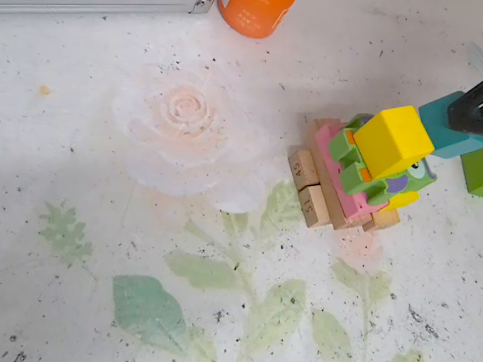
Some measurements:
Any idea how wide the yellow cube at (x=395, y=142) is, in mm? I'd say 41mm.
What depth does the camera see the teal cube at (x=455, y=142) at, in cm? Roughly 29.2cm.
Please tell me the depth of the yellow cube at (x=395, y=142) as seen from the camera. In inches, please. Somewhere near 10.6in.
